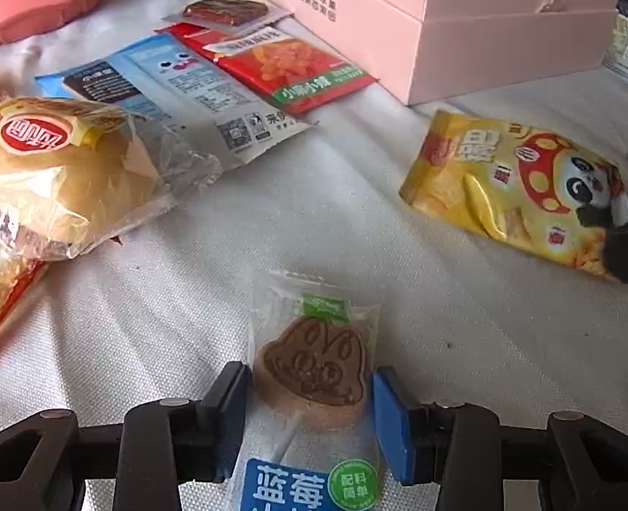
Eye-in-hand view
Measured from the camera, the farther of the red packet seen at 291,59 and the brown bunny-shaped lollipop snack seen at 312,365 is the red packet.
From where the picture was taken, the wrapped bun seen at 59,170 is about one hundred sixty millimetres away.
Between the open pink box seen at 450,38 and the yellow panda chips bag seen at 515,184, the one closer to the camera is the yellow panda chips bag.
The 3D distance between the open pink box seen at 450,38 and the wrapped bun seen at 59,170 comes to two hundred seven millimetres.
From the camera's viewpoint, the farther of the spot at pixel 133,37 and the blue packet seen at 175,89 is the spot at pixel 133,37.
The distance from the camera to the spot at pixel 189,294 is one hundred eighty-nine millimetres.
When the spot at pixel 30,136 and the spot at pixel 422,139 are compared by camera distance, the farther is the spot at pixel 422,139.
